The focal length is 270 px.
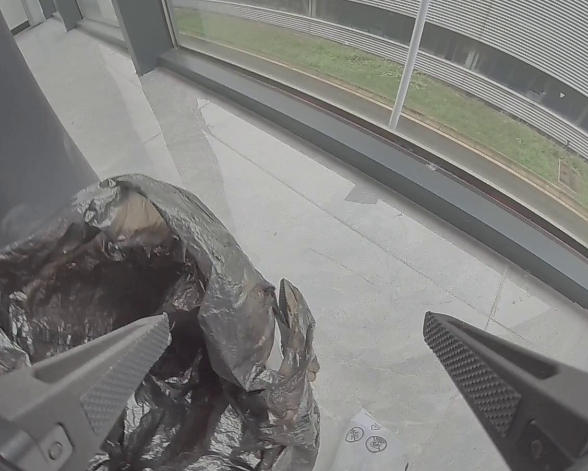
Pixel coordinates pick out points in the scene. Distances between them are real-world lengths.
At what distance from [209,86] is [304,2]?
1.204ft

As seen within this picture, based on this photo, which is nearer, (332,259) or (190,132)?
(332,259)

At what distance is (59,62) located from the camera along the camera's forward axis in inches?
35.76

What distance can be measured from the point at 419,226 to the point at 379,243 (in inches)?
3.30

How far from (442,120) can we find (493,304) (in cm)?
32.4

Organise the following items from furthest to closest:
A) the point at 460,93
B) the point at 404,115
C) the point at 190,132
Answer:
the point at 190,132 → the point at 404,115 → the point at 460,93

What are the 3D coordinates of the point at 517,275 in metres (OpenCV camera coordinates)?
(0.392, 0.088, 0.404)

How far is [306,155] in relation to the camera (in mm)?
544

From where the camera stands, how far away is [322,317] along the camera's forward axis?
39.8 cm

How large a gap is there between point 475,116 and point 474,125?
1.6 centimetres

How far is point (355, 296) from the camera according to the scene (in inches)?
16.12

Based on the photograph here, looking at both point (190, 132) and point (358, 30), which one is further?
point (190, 132)

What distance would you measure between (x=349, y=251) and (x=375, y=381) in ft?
0.653

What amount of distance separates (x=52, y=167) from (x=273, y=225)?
1.146 ft

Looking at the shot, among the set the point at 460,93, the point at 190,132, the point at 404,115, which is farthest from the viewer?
the point at 190,132

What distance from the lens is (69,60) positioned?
0.904 m

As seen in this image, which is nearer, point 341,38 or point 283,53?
point 341,38

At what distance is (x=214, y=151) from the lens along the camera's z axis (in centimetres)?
55.6

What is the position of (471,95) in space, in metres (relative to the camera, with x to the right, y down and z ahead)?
(0.291, -0.212, 0.352)

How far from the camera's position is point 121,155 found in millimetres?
562

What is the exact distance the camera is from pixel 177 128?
599mm

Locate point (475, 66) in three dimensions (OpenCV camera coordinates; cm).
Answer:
(28.1, -24.3, 31.4)

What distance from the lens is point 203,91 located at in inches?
26.49
